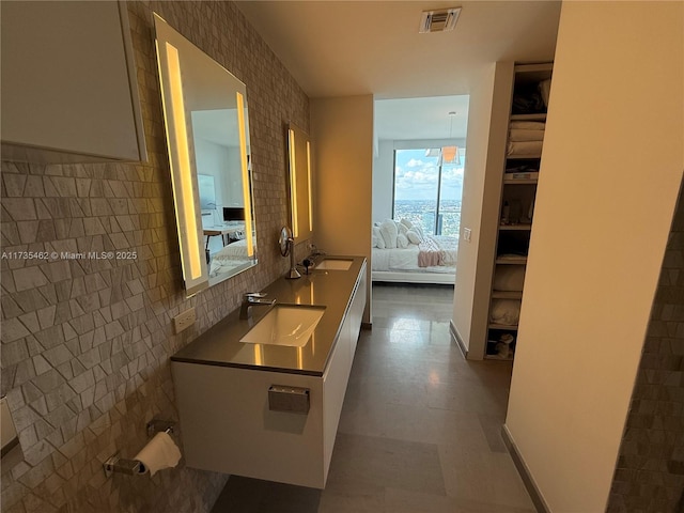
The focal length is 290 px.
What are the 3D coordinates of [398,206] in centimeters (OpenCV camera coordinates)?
(142, -126, 736)

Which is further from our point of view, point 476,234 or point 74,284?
point 476,234

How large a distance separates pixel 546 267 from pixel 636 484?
2.86 feet

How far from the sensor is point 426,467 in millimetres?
1699

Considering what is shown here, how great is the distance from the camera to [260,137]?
6.19ft

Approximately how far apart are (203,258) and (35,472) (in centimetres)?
78

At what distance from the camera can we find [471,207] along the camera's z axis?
284 centimetres

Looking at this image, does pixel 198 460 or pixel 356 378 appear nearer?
pixel 198 460

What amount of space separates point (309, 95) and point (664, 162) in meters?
2.85

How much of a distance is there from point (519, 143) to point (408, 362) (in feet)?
7.04

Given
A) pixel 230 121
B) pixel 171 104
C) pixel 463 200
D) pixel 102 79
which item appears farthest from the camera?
pixel 463 200

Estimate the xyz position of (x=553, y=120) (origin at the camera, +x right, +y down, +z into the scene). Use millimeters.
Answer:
(1057, -683, 1454)

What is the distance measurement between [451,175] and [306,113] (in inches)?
195

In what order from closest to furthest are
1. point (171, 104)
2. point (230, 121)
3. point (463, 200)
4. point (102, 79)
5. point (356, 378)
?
point (102, 79) < point (171, 104) < point (230, 121) < point (356, 378) < point (463, 200)

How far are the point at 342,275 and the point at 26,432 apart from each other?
200cm

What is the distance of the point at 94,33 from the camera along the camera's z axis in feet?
1.92

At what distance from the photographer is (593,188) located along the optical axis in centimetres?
115

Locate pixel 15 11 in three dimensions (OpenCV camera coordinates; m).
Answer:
(-0.51, -0.39, 0.46)

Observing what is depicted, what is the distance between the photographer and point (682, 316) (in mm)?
908

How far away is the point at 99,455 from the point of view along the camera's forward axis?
87 cm

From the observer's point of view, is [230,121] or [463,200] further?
[463,200]

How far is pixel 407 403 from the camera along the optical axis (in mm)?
2221

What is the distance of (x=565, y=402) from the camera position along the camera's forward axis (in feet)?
4.21
